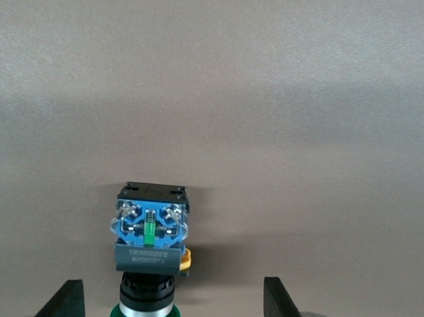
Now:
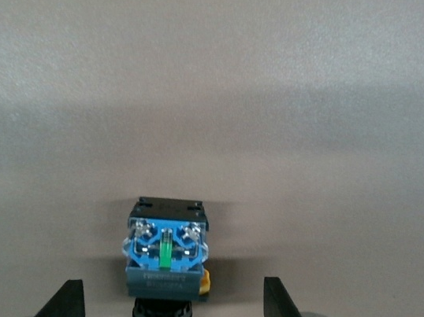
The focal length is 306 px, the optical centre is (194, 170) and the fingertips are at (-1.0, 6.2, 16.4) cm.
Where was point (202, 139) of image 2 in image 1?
[185, 129]
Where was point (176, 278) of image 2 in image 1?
[159, 254]
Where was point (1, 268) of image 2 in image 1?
[0, 248]
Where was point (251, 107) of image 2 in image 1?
[230, 100]
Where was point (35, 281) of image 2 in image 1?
[32, 260]
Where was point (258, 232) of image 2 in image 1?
[236, 216]
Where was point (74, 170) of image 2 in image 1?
[67, 156]
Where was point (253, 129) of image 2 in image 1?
[232, 121]
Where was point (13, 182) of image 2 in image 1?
[10, 167]
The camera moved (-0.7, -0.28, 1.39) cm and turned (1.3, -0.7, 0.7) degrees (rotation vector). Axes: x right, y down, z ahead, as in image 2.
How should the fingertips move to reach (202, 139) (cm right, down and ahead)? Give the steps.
Match in image 1: (185, 129)
Lens distortion: small
Without the rotation = (185, 129) rotated by (-1.3, 0.7, -0.7) degrees = (188, 136)
Shift in x = 188 − 202 = -14 px
Pixels from centre = 188 − 194 = -6 px
Depth = (focal length × move right − pixels from centre × move ahead) / shift = (306 × (-0.7) − (-6) × 1.39) / (-14) = (-214.2 − (-8.34)) / (-14) = -205.86 / (-14) = 14.7 cm
Right of the camera = (x − centre x) × depth / focal length = (202 − 194) × 14.7 / 306 = 0.4 cm
Down from the camera = (y − centre y) × depth / focal length = (139 − 170) × 14.7 / 306 = -1.5 cm
From the fingertips = (right, down, depth) − fingertips = (0.4, -1.5, 14.7) − (-1.0, 6.2, 16.4) = (1.4, -7.7, -1.7) cm
Is that point where the fingertips would close? no
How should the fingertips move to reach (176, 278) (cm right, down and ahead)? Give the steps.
Match in image 1: (159, 254)
Lens distortion: small
Without the rotation = (159, 254) rotated by (-1.3, 0.7, -0.7) degrees = (164, 262)
Shift in y = 262 − 278 = -16 px
Pixels from centre = 262 − 170 = 92 px
Depth = (focal length × move down − pixels from centre × move ahead) / shift = (306 × (-0.28) − 92 × 1.39) / (-16) = (-85.68 − 127.88) / (-16) = -213.56 / (-16) = 13.3 cm
Right of the camera = (x − centre x) × depth / focal length = (176 − 194) × 13.3 / 306 = -0.8 cm
Down from the camera = (y − centre y) × depth / focal length = (278 − 170) × 13.3 / 306 = 4.7 cm
From the fingertips = (right, down, depth) − fingertips = (-0.8, 4.7, 13.3) − (-1.0, 6.2, 16.4) = (0.2, -1.5, -3.1) cm
Is that point where the fingertips would close? maybe
